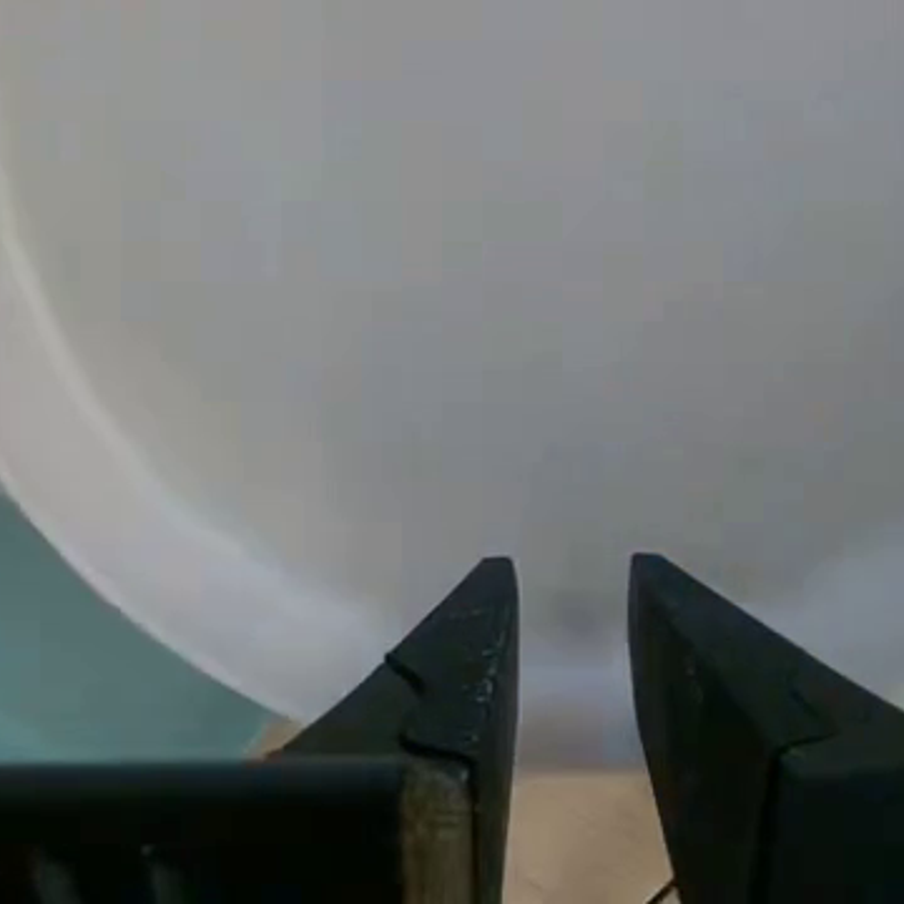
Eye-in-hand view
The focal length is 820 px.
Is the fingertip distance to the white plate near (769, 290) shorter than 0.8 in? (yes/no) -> no
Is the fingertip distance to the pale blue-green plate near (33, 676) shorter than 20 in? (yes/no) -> yes
